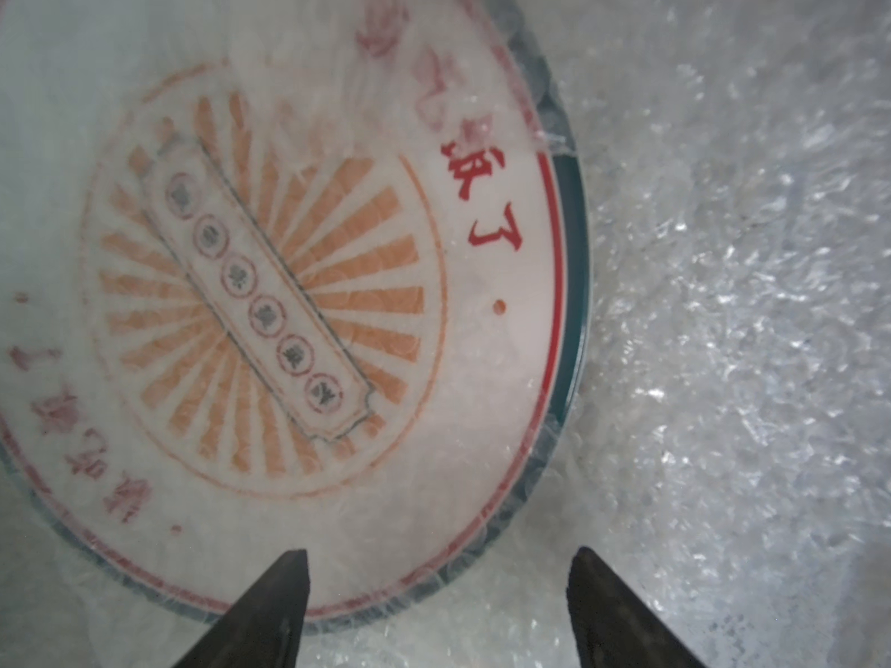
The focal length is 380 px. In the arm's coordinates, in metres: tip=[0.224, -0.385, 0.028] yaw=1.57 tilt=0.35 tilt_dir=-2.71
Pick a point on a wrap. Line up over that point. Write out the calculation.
Wrap: at (789, 299)
Where the gripper would land: (453, 522)
Offset right in the image ≈ 0.077 m
Offset up in the image ≈ 0.058 m
Image right, in the arm's axes = (cos(yaw), sin(yaw)) = (cos(1.57), sin(1.57)) = (0.001, 1.000)
Image up, in the arm's axes = (-sin(yaw), cos(yaw)) = (-1.000, 0.001)
Move = offset right × image right + offset up × image up = 0.077 × (0.001, 1.000) + 0.058 × (-1.000, 0.001) = (-0.058, 0.077) m
Target = tip + move = (0.224, -0.385) + (-0.058, 0.077) = (0.166, -0.308) m
Length of the move = √((-0.058)² + 0.077²) = 0.096 m
Lined up before moving (within 0.02 m)? 0.096 ≥ 0.02, so no
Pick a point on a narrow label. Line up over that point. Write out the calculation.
Narrow label: at (253, 299)
Where the gripper would land: (453, 522)
Offset right in the image ≈ -0.054 m
Offset up in the image ≈ 0.058 m
Image right, in the arm's axes = (cos(yaw), sin(yaw)) = (cos(1.57), sin(1.57)) = (0.001, 1.000)
Image up, in the arm's axes = (-sin(yaw), cos(yaw)) = (-1.000, 0.001)
Move = offset right × image right + offset up × image up = -0.054 × (0.001, 1.000) + 0.058 × (-1.000, 0.001) = (-0.058, -0.054) m
Target = tip + move = (0.224, -0.385) + (-0.058, -0.054) = (0.166, -0.439) m
Length of the move = √((-0.058)² + (-0.054)²) = 0.079 m
Lined up before moving (within 0.02 m)? 0.079 ≥ 0.02, so no
